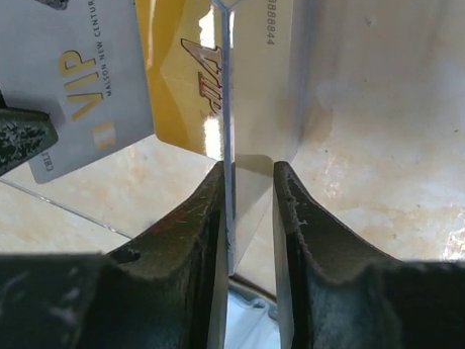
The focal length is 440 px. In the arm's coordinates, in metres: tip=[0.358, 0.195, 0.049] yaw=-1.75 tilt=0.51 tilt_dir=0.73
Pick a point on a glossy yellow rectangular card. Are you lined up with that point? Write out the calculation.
Glossy yellow rectangular card: at (184, 35)
Spot straight below the gripper: (272, 143)
Gap right in the picture ~ -0.029 m
Gap up in the picture ~ 0.041 m
Picture right, in the arm's axes = (cos(yaw), sin(yaw)) = (cos(-1.75), sin(-1.75)) = (-0.178, -0.984)
Picture up, in the arm's axes = (-sin(yaw), cos(yaw)) = (0.984, -0.178)
Move = gap right * picture right + gap up * picture up = -0.029 * (-0.178, -0.984) + 0.041 * (0.984, -0.178) = (0.046, 0.021) m
Target = tip + move = (0.358, 0.195) + (0.046, 0.021) = (0.404, 0.216) m
Length of the move = sqrt(0.046**2 + 0.021**2) = 0.051 m
Lined up (within 0.02 m)? 0.051 >= 0.02, so no
